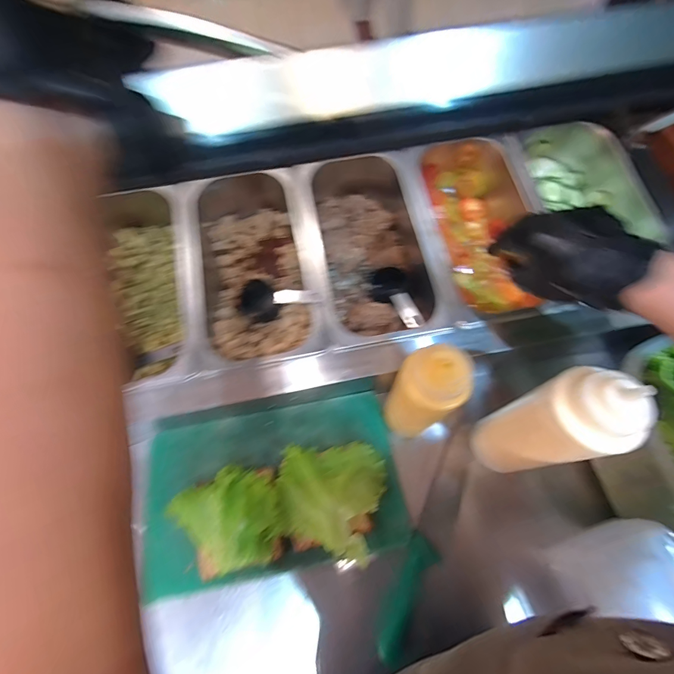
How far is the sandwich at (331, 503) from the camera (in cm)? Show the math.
Endpoints: (356, 441), (356, 565)
Physical size: about 15.5 cm
Size in pixels = 565 - 441 = 124 px
Focal length: about 340 px
Depth = focal length * physical size / size in pixels = 340 * 15.5 / 124 = 42.5 cm
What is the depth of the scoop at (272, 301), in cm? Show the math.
Endpoints: (244, 285), (317, 302)
Physical size: about 10.9 cm
Size in pixels = sqrt((317 - 244)^2 + (302 - 285)^2) = 75 px
Depth = focal length * physical size / size in pixels = 340 * 10.9 / 75 = 49.4 cm
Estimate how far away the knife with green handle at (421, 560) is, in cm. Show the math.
Endpoints: (461, 425), (376, 652)
Physical size: about 31.4 cm
Size in pixels = sqrt((461 - 376)^2 + (652 - 425)^2) = 242 px
Depth = focal length * physical size / size in pixels = 340 * 31.4 / 242 = 44.1 cm
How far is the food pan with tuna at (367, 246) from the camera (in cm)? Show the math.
Endpoints: (355, 158), (390, 332)
Physical size: about 27.9 cm
Size in pixels = sqrt((390 - 355)^2 + (332 - 158)^2) = 177 px
Depth = focal length * physical size / size in pixels = 340 * 27.9 / 177 = 53.6 cm
